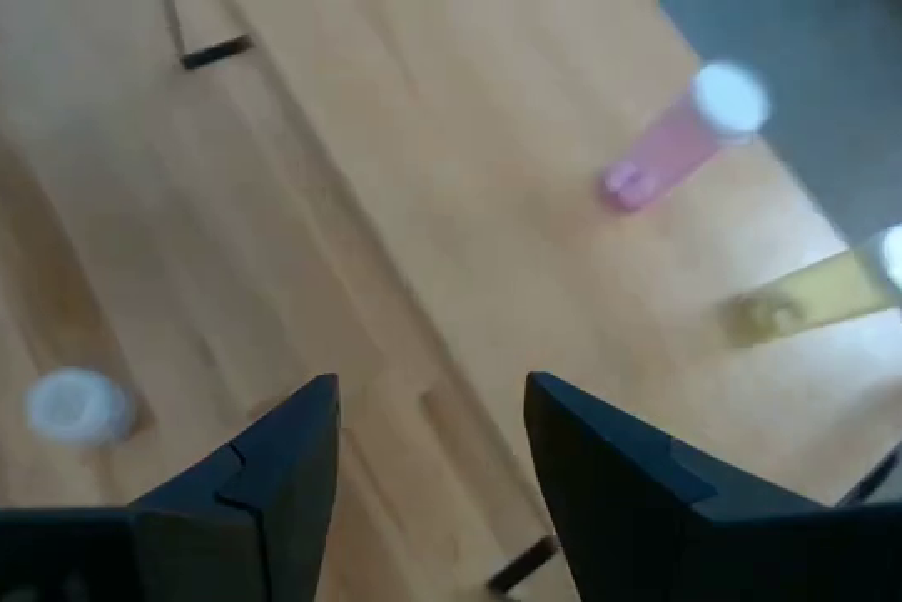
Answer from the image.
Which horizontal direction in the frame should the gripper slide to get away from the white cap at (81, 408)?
Right.
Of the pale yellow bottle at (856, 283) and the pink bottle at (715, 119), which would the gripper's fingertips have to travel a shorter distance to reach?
The pink bottle.
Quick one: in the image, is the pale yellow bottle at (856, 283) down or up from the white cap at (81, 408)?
Up.
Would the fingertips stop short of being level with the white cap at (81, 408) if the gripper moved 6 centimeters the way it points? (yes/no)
Yes.
